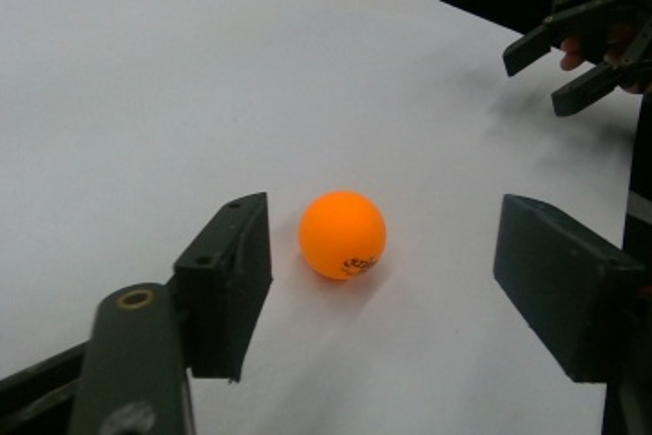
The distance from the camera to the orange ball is 166 millimeters.
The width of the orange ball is 39 millimeters.
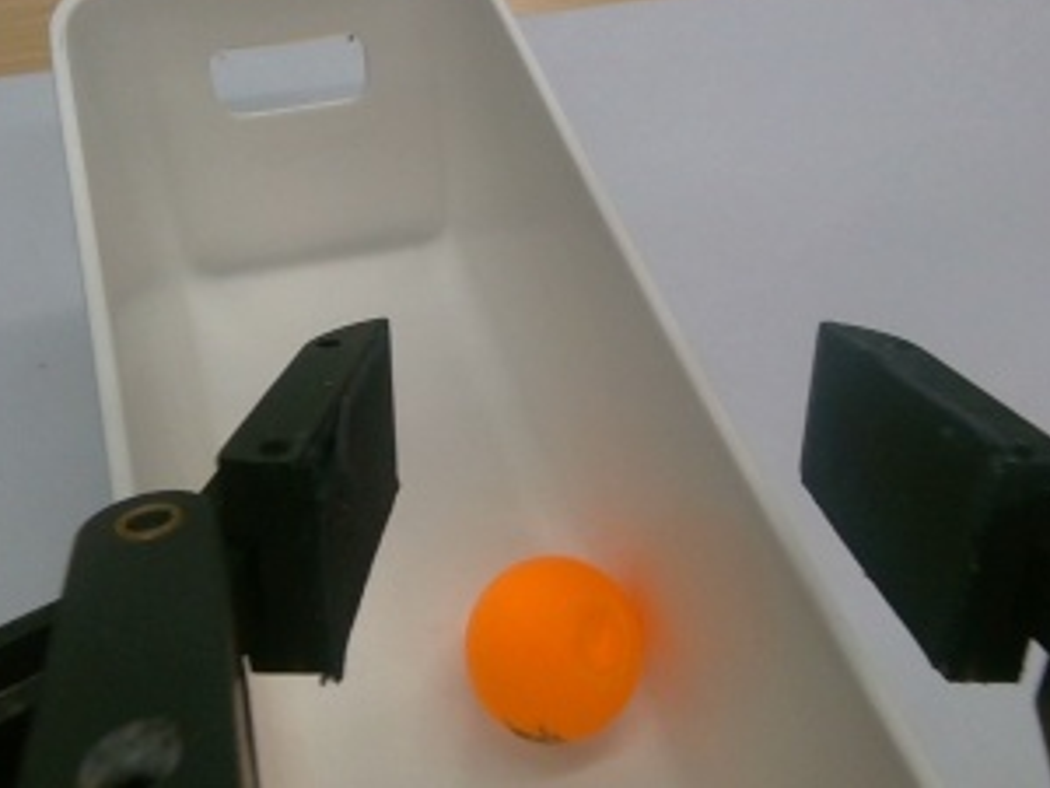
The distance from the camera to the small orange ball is 178 millimeters.
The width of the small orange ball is 43 millimeters.
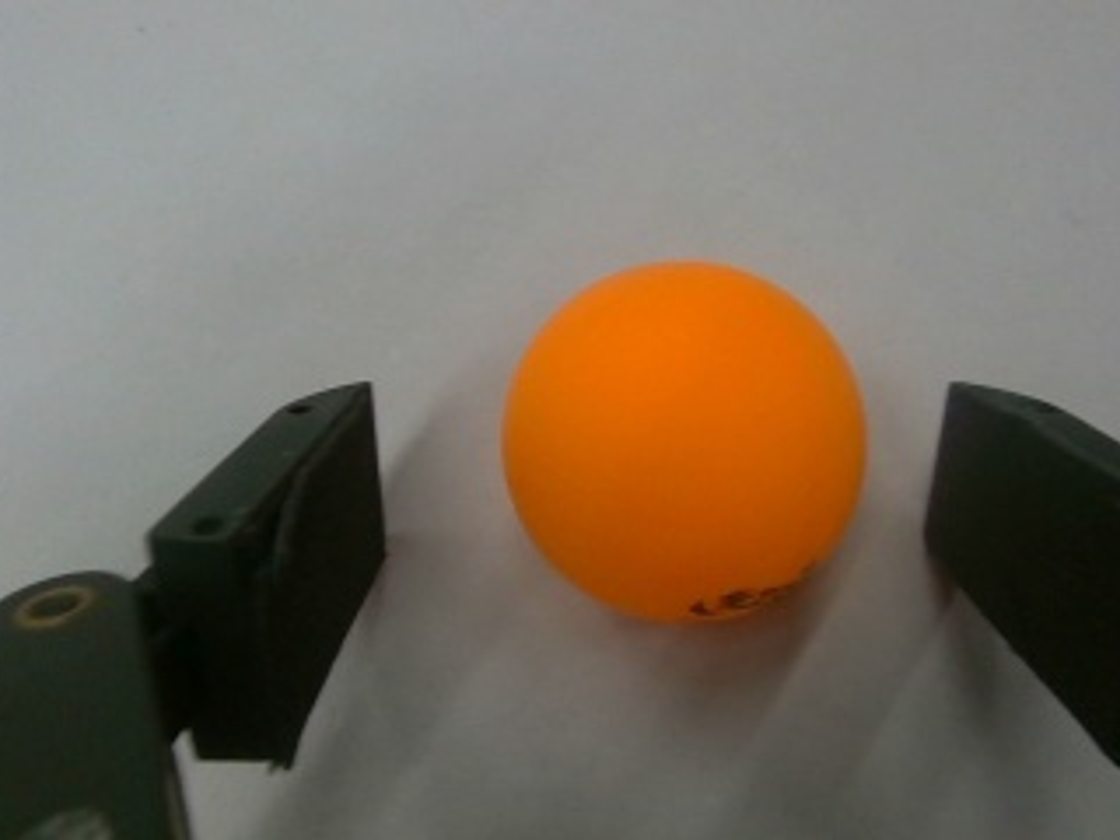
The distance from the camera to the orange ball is 72 millimeters.
